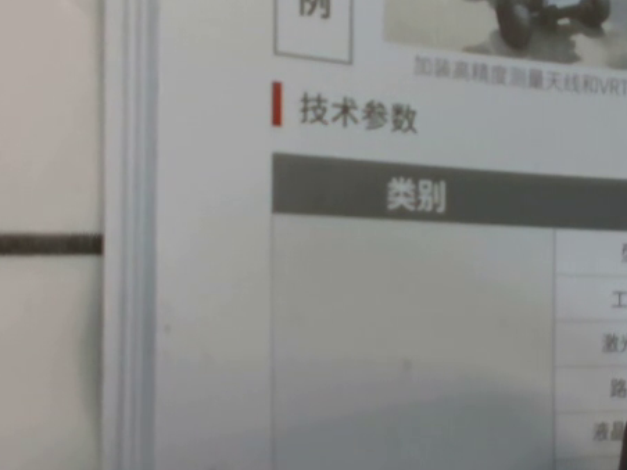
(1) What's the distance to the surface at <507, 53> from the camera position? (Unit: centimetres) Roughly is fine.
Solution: Somewhere near 14 centimetres.
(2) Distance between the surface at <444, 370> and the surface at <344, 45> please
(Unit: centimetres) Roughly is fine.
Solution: Approximately 5 centimetres.
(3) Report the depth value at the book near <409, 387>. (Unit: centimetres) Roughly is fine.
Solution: Around 13 centimetres.
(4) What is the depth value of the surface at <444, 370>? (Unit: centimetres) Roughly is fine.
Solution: The depth is 13 centimetres.
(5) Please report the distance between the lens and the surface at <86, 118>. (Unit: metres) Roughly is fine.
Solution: I'd say 0.12 metres.
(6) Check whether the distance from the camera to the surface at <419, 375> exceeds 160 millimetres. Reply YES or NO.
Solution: NO.
